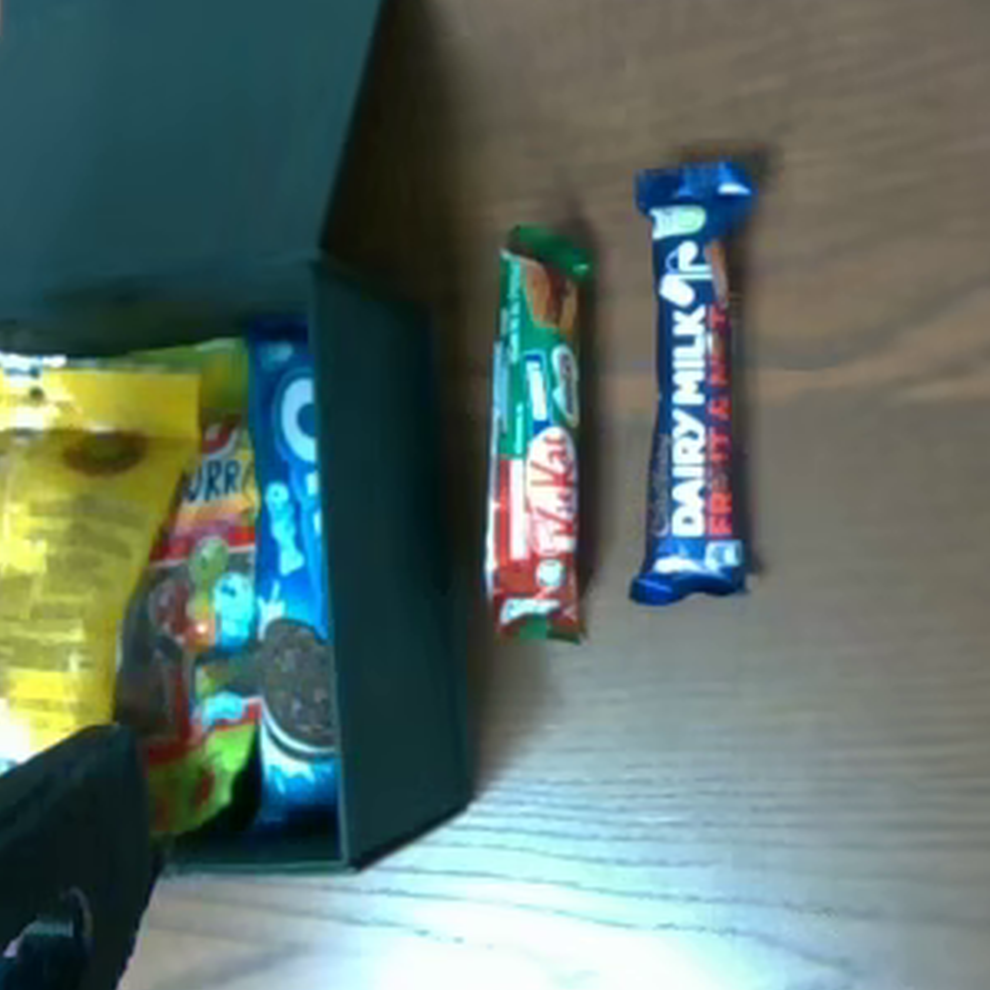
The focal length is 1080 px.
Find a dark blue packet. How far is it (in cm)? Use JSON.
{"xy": [696, 200], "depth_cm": 35.6}
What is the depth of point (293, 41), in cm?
39.8
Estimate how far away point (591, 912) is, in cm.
36.1
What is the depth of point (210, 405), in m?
0.39
